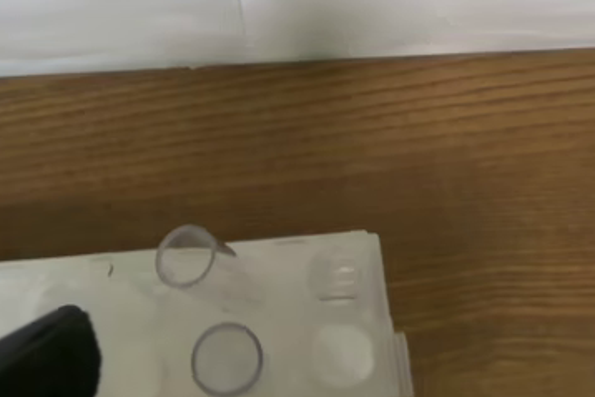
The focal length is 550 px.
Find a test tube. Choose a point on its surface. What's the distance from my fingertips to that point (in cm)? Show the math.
Where the fingertips would meet: pixel (349, 341), depth ≈ 9.9 cm
Test tube: pixel (201, 269), depth ≈ 18.1 cm
Forward = object depth − fingertip depth = 18.1 − 9.9 = 8.2 cm
Right of the fingertips ≈ -4.9 cm
Down from the fingertips ≈ 0.1 cm
Distance = √(forward² + right² + down²) = √(8.2² + (-4.9)² + 0.1²) = 9.6 cm
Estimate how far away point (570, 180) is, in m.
0.30
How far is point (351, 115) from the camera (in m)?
0.32
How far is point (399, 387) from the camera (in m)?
0.16
